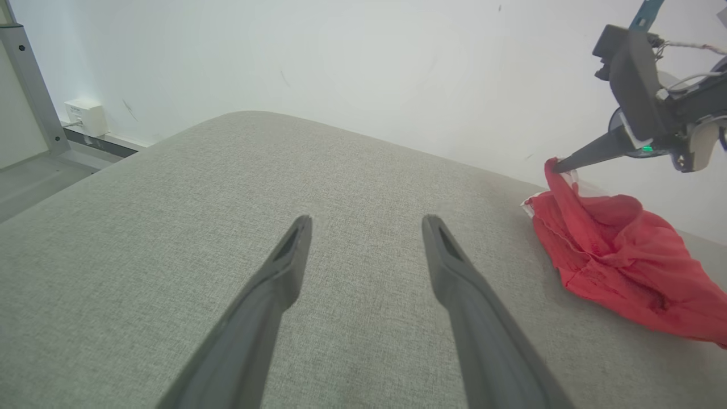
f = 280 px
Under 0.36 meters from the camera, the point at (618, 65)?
yes
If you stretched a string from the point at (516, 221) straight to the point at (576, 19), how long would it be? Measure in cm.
Estimated: 42.8 centimeters.
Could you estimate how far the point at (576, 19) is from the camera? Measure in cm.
Depth: 46.4 centimeters.
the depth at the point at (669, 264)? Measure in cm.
22.2 centimeters from the camera.
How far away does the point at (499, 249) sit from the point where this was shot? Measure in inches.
I'd estimate 10.8 inches.
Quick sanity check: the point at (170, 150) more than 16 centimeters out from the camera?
yes
